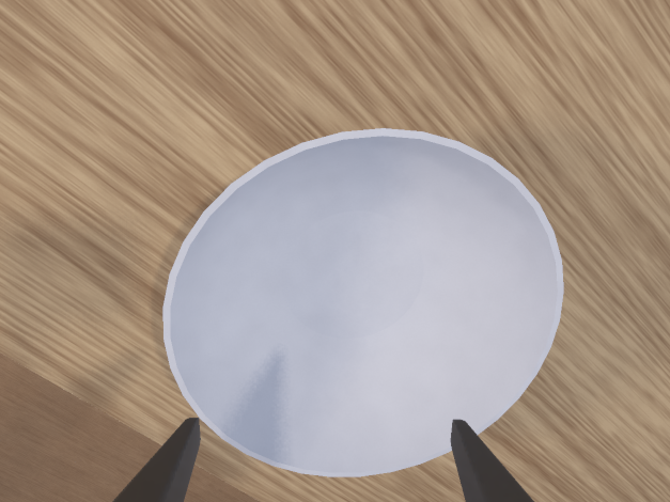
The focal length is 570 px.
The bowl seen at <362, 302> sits 31.0 centimeters from the camera.
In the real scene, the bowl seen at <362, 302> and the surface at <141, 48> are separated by 16.6 centimeters, point to point.
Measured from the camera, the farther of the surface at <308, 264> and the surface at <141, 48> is the surface at <308, 264>.
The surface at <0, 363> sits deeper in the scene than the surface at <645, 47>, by 106.0 centimeters.
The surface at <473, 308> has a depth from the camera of 30.5 centimeters.
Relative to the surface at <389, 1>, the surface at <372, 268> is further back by 5.2 centimeters.
